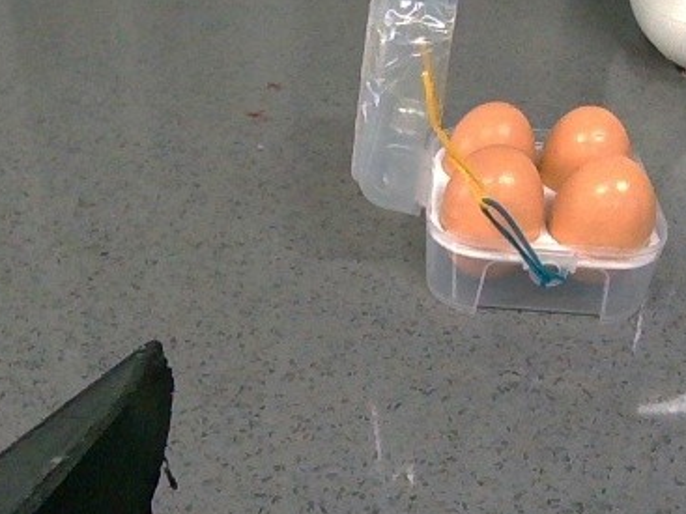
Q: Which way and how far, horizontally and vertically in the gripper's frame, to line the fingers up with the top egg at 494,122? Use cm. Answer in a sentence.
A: To line the gripper up with the top egg at 494,122 in its own frame, it should move 3.0 centimeters right and 6.3 centimeters down.
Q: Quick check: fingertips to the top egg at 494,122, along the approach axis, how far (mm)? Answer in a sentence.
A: The remaining forward travel before the fingers are even with the top egg at 494,122 is 233 millimeters.
